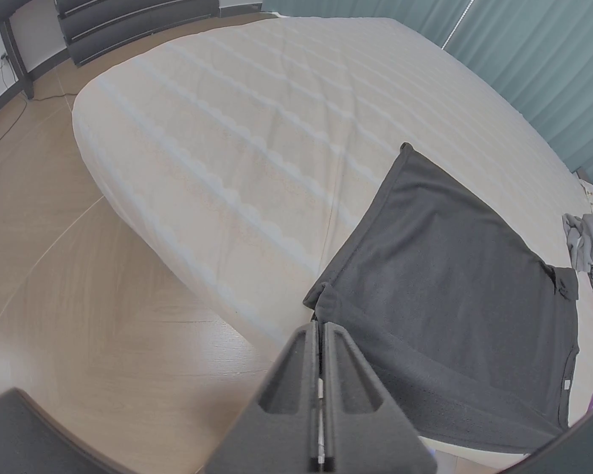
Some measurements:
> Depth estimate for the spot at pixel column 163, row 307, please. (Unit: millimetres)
556 mm
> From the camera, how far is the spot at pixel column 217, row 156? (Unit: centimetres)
24.9 cm
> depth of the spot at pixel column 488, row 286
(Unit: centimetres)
24.3 cm
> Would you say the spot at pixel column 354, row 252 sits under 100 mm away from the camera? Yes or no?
No
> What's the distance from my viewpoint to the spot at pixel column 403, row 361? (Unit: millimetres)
180 mm
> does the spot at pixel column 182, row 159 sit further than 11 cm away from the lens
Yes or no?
Yes
